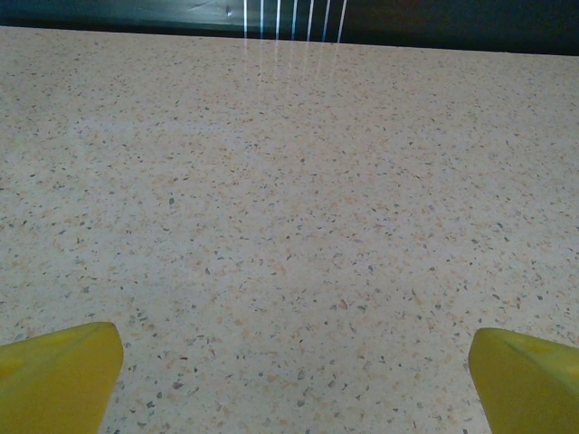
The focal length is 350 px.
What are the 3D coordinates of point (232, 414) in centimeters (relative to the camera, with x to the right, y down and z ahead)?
(-2.4, 8.2, 14.5)

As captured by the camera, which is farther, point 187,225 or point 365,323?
point 187,225

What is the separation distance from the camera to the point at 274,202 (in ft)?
0.743

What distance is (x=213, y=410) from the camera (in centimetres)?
14.6

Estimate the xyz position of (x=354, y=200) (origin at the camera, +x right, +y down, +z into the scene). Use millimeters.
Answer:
(43, -11, 233)

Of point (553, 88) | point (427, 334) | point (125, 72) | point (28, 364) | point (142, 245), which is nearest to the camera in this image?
point (28, 364)

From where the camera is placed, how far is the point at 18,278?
0.177 metres

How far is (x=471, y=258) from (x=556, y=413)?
0.158 m

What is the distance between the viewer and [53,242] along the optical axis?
0.193 meters

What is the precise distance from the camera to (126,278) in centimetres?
18.2

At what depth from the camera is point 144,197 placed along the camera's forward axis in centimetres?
22.0

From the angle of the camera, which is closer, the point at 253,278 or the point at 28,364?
the point at 28,364

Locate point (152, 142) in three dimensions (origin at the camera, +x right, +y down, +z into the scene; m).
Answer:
(-0.100, -0.054, 0.257)

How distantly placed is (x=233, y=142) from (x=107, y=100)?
11.8 centimetres

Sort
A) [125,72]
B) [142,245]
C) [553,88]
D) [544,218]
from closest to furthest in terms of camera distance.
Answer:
[142,245]
[544,218]
[125,72]
[553,88]

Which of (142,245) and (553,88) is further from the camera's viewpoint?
(553,88)

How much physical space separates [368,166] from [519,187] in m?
0.112

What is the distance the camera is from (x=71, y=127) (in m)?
0.260

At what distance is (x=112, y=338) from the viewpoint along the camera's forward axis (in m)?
0.086

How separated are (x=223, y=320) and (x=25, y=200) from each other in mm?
147

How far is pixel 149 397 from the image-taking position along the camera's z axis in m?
0.147

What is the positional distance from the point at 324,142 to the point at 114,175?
0.151 m

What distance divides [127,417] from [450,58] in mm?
440
